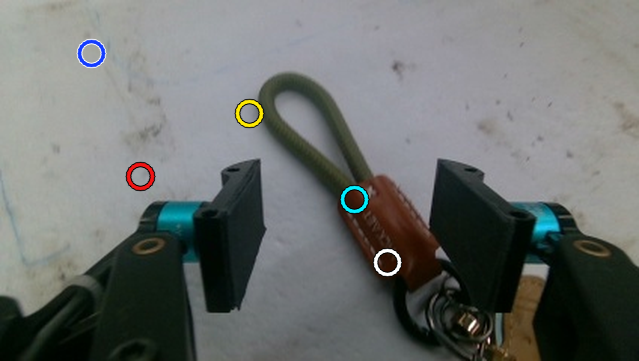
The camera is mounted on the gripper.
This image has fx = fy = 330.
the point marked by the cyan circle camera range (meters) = 0.11
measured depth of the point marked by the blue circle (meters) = 0.15
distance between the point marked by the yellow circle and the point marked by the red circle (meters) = 0.05
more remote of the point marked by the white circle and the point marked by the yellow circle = point marked by the yellow circle
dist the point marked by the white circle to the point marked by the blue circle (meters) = 0.16
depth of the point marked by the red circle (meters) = 0.12
